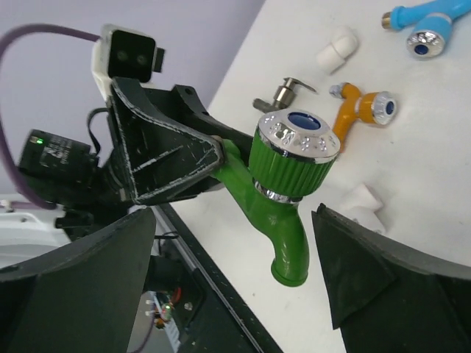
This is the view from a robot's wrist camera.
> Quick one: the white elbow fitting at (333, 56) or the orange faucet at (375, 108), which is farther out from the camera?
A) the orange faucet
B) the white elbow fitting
B
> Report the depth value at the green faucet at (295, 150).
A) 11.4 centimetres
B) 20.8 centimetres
A
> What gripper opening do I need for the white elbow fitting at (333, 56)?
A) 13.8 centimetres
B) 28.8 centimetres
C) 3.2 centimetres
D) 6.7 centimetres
C
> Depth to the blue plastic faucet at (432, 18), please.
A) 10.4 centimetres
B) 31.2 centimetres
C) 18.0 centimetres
B
